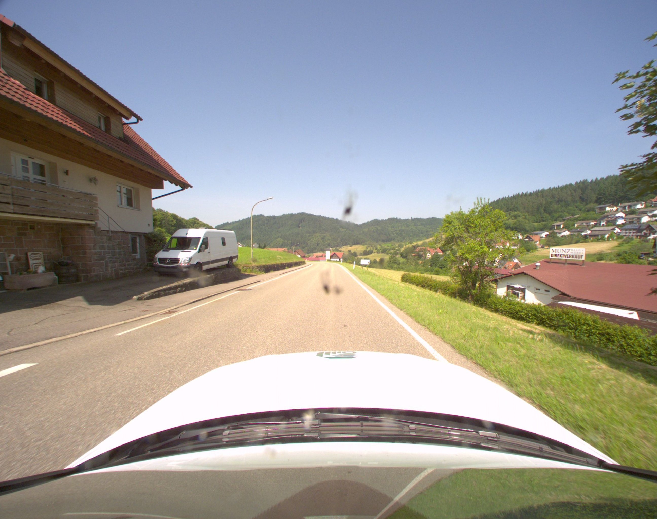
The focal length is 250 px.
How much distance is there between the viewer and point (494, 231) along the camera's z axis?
1773 centimetres

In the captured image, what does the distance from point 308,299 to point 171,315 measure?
4.26 metres

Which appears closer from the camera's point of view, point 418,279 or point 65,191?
point 65,191

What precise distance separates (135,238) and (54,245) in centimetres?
501

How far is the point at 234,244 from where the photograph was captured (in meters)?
18.0

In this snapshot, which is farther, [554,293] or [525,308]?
[554,293]

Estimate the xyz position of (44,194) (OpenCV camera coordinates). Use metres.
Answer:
(-9.44, -2.05, 8.03)

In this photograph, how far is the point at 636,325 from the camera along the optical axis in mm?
13557

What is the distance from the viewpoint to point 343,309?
7333 mm

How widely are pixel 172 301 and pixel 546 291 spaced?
36545mm

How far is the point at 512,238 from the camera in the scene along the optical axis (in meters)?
18.3

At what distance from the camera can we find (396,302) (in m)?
7.96

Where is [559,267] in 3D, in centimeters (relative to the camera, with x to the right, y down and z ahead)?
(3045, 133, 3301)

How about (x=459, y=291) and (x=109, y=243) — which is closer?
(x=109, y=243)

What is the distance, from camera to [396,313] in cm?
661

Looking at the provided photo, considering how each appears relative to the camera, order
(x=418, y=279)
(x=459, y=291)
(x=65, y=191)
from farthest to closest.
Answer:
1. (x=418, y=279)
2. (x=459, y=291)
3. (x=65, y=191)

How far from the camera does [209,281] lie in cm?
1344

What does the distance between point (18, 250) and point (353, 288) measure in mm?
12486

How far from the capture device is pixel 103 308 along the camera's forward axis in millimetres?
7216

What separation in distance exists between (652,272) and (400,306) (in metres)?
4.89

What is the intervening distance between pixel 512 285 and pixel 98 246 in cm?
4068

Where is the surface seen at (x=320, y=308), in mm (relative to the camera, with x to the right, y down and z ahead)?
(-389, 1517, 7540)

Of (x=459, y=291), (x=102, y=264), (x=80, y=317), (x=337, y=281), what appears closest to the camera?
(x=80, y=317)
